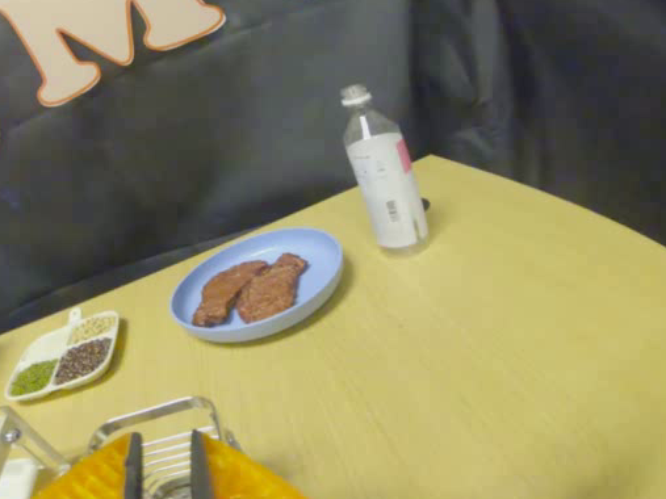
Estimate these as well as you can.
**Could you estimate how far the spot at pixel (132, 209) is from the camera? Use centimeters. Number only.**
69.6

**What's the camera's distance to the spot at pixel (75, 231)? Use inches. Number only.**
26.8

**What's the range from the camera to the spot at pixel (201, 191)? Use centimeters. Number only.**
70.7

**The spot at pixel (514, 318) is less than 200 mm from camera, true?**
no

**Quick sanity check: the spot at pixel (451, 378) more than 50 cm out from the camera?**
no

